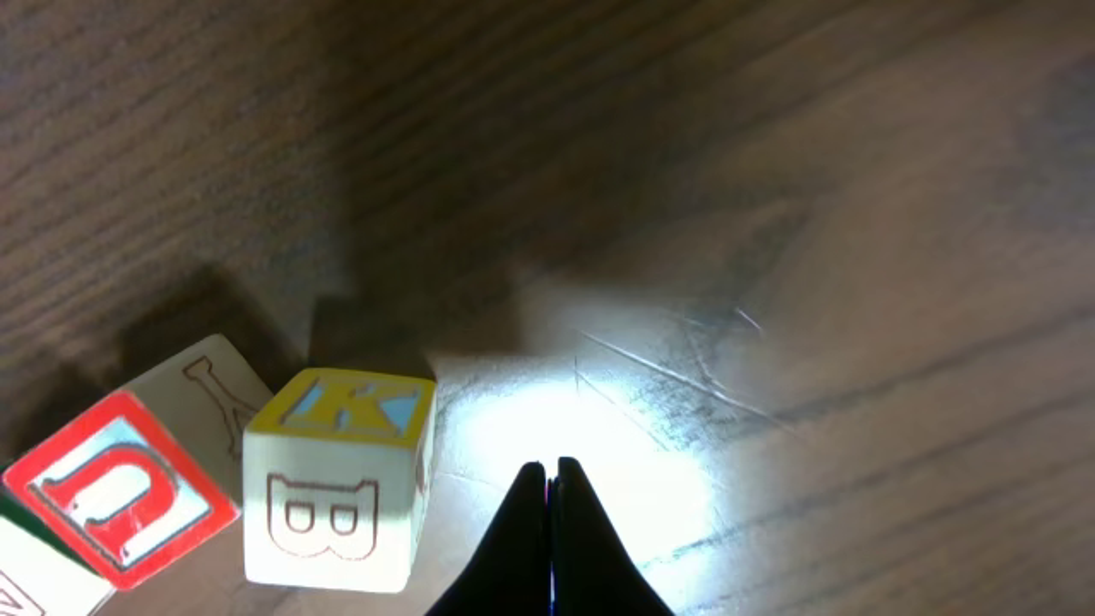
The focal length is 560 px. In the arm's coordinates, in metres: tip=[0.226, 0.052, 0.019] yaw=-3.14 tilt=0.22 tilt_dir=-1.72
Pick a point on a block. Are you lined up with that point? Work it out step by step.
Block: pixel (339, 435)
Spot straight below the gripper: (537, 425)
Error right in the image ≈ -0.035 m
Error up in the image ≈ 0.012 m
Image right, in the arm's axes = (cos(yaw), sin(yaw)) = (cos(-3.14), sin(-3.14)) = (-1.000, -0.002)
Image up, in the arm's axes = (-sin(yaw), cos(yaw)) = (0.002, -1.000)
Move = error right * image right + error up * image up = -0.035 * (-1.000, -0.002) + 0.012 * (0.002, -1.000) = (0.035, -0.012) m
Target = tip + move = (0.226, 0.052) + (0.035, -0.012) = (0.261, 0.040) m
Length of the move = sqrt(0.035^2 + (-0.012)^2) = 0.037 m
Lined up (within 0.02 m)? 0.037 >= 0.02, so no
